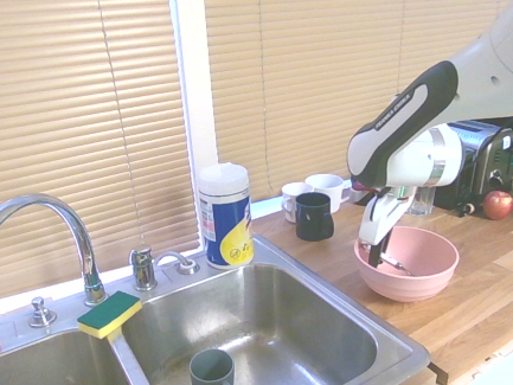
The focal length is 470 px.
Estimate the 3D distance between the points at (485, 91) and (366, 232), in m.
0.351
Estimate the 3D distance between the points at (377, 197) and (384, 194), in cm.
2.6
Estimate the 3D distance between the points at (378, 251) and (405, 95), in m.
0.385
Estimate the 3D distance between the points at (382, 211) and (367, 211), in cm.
2.4
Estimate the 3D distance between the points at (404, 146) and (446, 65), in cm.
12.5
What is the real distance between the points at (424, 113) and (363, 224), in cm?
28.7
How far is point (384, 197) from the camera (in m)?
0.830
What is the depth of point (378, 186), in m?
0.726
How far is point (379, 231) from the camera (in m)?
0.820
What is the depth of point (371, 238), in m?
0.823
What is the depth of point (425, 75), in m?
0.582
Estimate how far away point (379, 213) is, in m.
0.805
